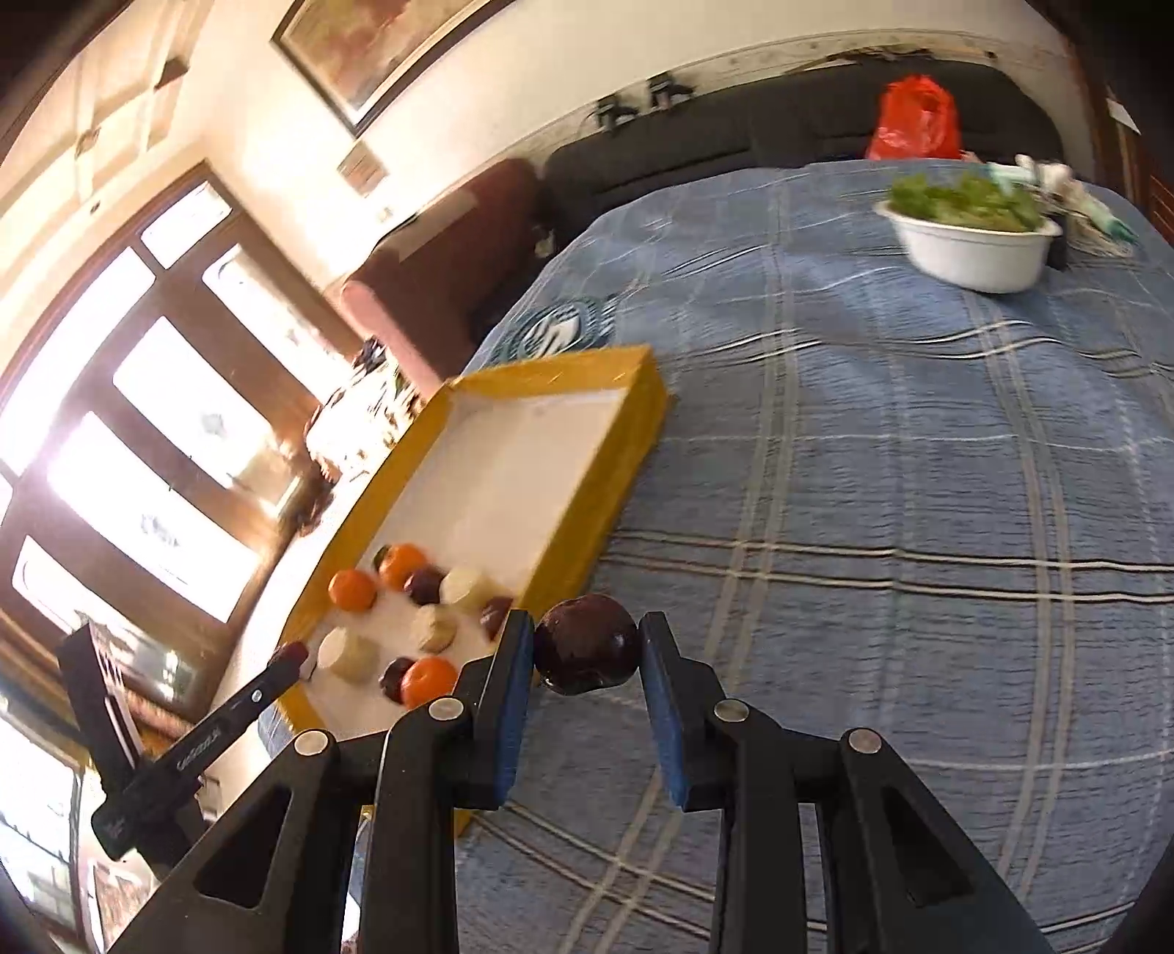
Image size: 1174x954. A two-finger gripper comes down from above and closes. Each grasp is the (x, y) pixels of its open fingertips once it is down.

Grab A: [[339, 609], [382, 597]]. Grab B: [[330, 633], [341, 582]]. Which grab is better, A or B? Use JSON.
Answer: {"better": "A", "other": "misses"}

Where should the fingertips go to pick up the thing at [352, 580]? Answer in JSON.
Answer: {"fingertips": [[351, 622], [371, 571]]}

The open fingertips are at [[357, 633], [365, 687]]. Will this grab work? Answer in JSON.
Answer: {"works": true}

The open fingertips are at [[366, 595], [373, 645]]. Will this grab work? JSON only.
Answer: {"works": false, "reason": "finger_hits_object"}

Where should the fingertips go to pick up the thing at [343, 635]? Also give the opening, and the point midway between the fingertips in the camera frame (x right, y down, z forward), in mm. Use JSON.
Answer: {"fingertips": [[343, 696], [372, 627]], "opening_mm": 57, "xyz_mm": [-160, 110, 282]}

